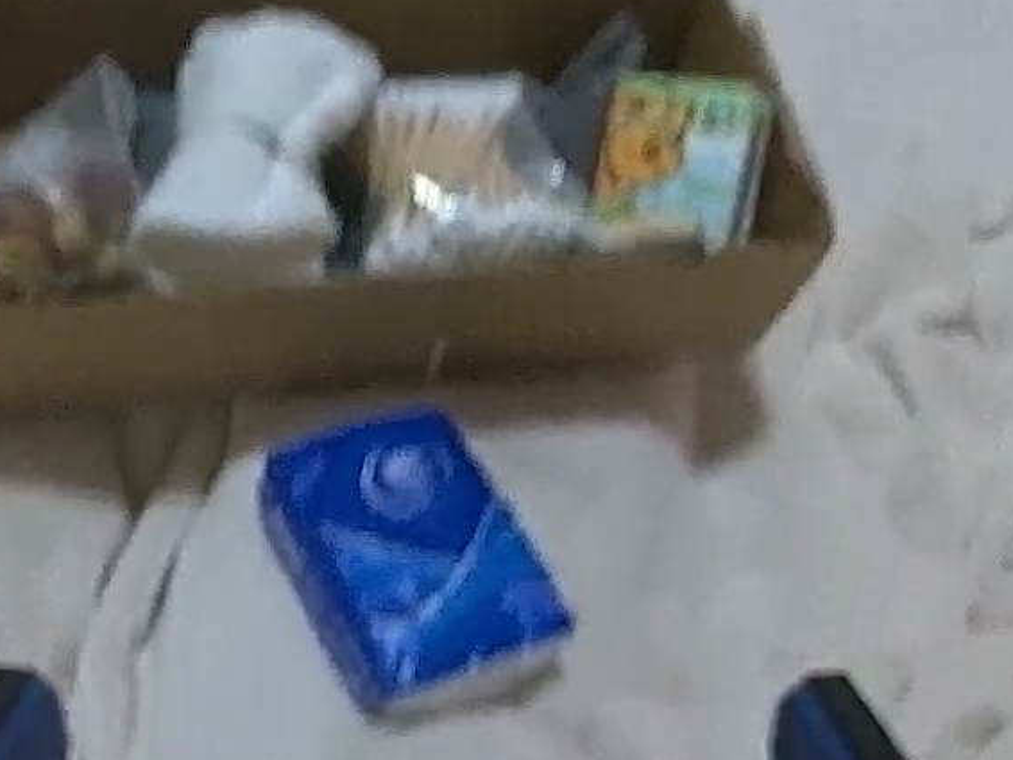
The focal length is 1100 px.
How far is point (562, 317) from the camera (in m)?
0.308
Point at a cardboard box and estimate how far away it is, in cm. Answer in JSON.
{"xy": [348, 322], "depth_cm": 28.9}
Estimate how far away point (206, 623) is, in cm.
28.0
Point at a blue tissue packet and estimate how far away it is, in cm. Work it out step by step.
Position in the image: (410, 565)
Opposite edges: (302, 610), (511, 507)
Size in pixels = √((511 − 302)² + (610 − 507)²) = 233 px
Real size ≈ 5.9 cm
Depth = focal length × real size / size in pixels = 1100 × 5.9 / 233 = 27.9 cm
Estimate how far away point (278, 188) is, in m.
0.278
